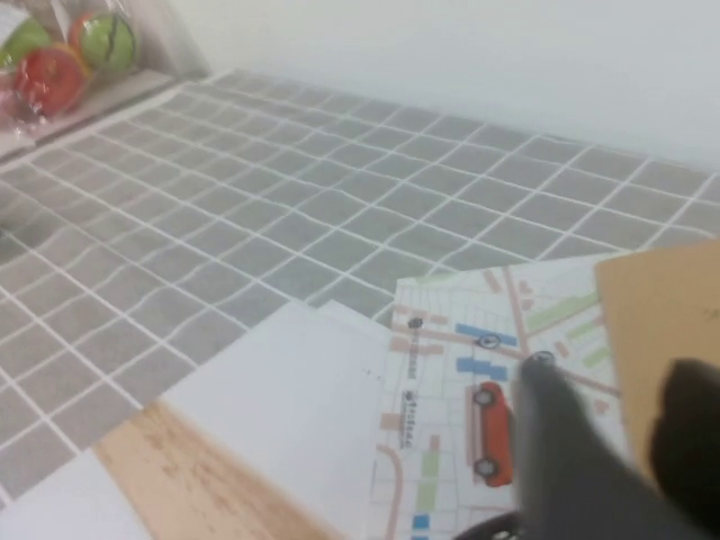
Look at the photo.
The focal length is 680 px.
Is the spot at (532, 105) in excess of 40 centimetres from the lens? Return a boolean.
True
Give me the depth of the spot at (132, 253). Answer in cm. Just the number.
57.5
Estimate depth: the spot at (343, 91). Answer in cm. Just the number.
80.8
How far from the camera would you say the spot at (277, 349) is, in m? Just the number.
0.432
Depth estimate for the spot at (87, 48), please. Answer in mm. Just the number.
906
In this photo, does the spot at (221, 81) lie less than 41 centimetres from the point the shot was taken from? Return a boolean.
False
